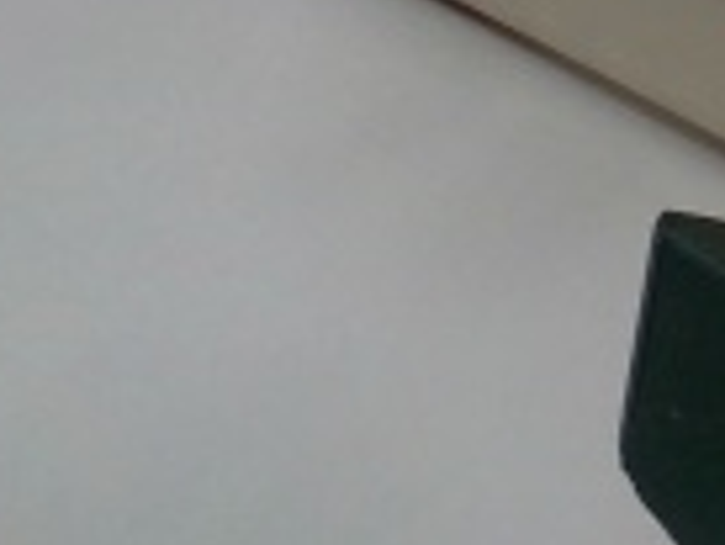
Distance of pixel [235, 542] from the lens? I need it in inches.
Roughly 9.1 in.
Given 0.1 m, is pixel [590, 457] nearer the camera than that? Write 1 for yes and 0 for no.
0
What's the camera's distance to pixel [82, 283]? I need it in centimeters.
27.5 cm.
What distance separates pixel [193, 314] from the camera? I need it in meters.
I'd say 0.277 m.
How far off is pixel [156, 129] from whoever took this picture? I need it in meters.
Looks like 0.328 m.
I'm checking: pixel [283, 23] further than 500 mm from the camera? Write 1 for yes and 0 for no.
0
